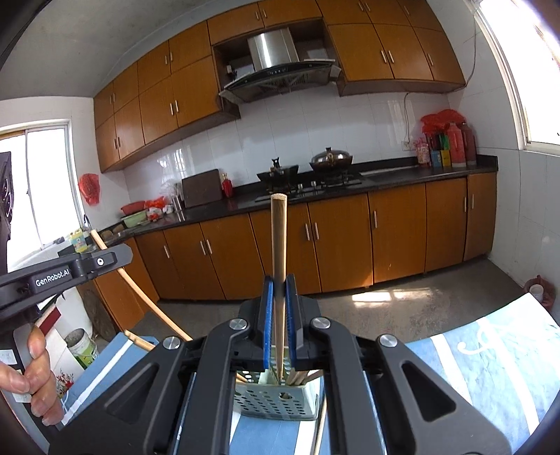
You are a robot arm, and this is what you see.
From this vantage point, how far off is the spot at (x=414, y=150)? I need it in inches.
61.8
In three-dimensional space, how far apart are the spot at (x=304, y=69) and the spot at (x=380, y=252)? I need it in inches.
52.8
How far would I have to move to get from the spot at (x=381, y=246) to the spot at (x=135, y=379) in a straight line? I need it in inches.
58.0
